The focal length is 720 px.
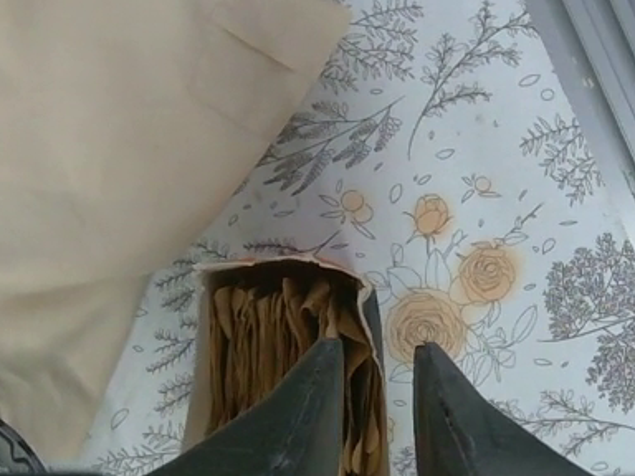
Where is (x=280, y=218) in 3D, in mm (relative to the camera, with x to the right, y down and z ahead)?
(-17, -9, 345)

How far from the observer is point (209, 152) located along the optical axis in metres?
0.314

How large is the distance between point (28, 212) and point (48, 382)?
7.5cm

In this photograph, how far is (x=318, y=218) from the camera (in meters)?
0.345

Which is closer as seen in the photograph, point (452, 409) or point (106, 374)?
point (452, 409)

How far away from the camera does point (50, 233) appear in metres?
0.298

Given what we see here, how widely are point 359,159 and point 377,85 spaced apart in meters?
0.037

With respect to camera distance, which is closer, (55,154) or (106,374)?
(55,154)

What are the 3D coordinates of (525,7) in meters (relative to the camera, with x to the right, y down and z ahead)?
(0.103, -0.114, 0.349)

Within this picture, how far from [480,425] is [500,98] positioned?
10.96 inches

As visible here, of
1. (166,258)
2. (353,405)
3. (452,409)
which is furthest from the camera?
(166,258)

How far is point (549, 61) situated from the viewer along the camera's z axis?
13.68 inches

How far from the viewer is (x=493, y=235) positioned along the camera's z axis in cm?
34.3

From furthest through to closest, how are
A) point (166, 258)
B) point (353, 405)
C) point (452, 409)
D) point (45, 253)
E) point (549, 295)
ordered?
1. point (549, 295)
2. point (166, 258)
3. point (45, 253)
4. point (353, 405)
5. point (452, 409)

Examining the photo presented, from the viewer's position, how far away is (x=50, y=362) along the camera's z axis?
315 millimetres

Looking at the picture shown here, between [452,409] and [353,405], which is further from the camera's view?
[353,405]

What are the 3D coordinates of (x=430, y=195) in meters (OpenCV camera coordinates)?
(0.055, -0.020, 0.344)

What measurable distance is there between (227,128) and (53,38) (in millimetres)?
78

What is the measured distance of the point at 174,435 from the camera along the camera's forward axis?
34.0cm

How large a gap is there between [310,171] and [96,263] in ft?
0.350

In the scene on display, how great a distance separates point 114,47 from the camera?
310 millimetres

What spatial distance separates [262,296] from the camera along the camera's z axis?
23.0cm

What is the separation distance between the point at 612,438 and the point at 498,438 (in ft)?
0.934
